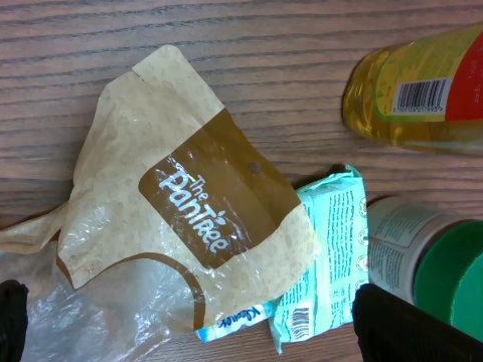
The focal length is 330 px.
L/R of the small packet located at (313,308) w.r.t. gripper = right
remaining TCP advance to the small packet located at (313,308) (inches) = 3.5
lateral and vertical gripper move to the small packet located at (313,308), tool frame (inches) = right 3.0; down 3.8
